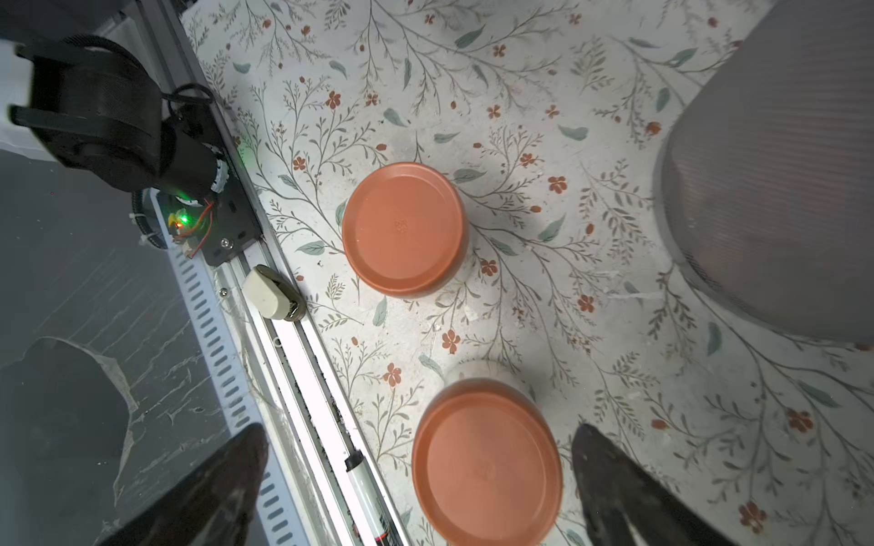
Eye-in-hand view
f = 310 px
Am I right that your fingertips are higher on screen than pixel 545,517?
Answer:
Yes
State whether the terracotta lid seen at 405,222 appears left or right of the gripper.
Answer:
Left
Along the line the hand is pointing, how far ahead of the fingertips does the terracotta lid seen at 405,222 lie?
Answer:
12.4cm
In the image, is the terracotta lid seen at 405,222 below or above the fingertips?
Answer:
Above
